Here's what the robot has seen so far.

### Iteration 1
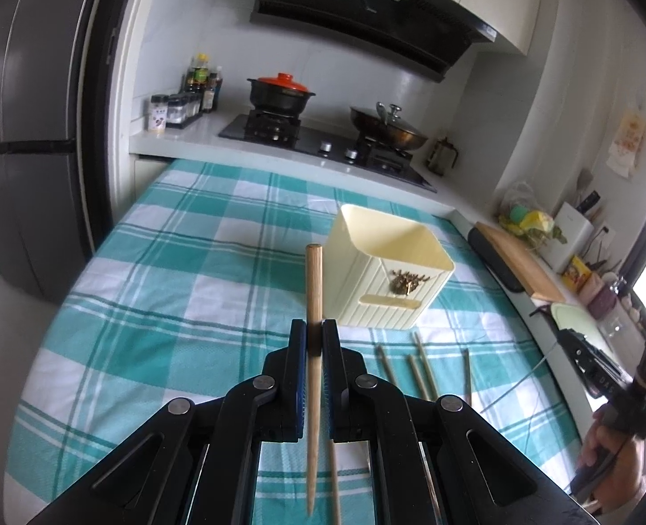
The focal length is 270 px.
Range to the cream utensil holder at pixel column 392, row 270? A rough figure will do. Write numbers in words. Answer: thirteen inches
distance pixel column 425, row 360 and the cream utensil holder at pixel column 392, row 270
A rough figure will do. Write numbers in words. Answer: six inches
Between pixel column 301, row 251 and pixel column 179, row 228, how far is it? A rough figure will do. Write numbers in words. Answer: nine inches

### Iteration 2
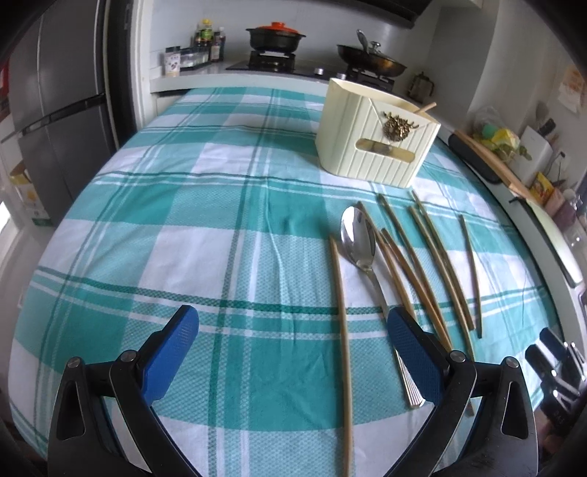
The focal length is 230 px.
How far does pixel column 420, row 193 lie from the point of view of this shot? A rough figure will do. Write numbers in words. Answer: thirteen inches
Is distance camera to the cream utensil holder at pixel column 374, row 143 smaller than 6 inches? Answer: nope
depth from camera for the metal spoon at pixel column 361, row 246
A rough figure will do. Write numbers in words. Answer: eight inches

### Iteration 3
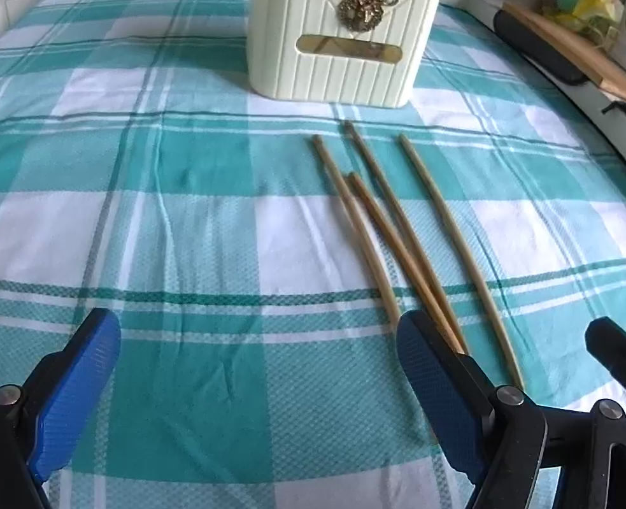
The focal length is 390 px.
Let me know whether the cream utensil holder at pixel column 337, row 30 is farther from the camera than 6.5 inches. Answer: yep
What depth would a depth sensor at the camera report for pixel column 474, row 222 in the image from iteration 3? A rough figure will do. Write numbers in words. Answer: eleven inches
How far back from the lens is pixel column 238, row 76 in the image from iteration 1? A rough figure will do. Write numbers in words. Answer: thirty-eight inches
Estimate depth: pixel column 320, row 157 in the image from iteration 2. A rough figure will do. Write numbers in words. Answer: thirteen inches
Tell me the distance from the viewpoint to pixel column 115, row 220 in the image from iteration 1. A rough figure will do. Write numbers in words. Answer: twenty-five inches
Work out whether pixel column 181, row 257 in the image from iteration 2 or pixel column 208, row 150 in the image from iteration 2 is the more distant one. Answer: pixel column 208, row 150 in the image from iteration 2
